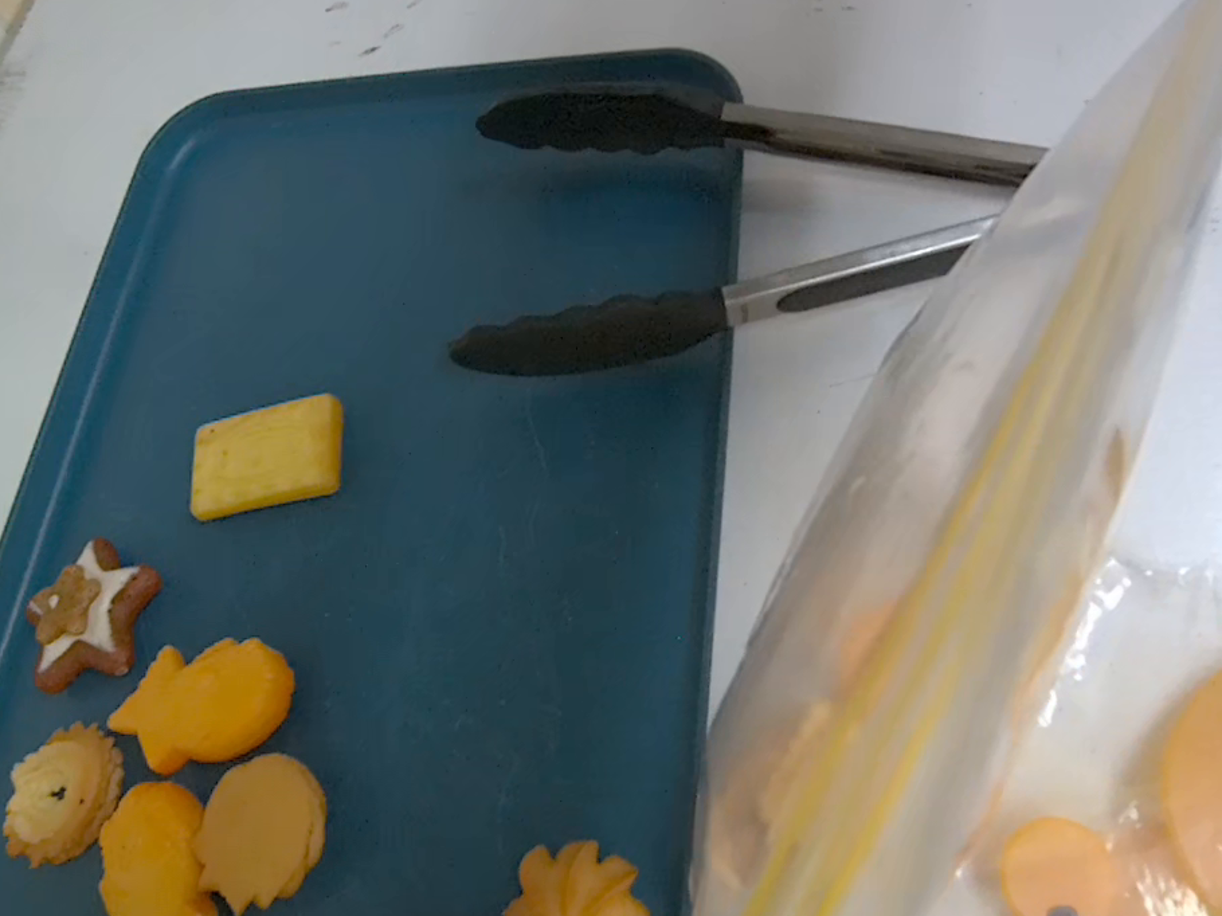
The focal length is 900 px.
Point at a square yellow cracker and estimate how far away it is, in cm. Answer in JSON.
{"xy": [269, 455], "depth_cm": 31.8}
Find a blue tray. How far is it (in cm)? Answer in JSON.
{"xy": [484, 602], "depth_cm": 29.3}
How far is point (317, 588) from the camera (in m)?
0.31
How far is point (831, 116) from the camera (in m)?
0.32
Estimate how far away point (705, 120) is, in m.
0.32
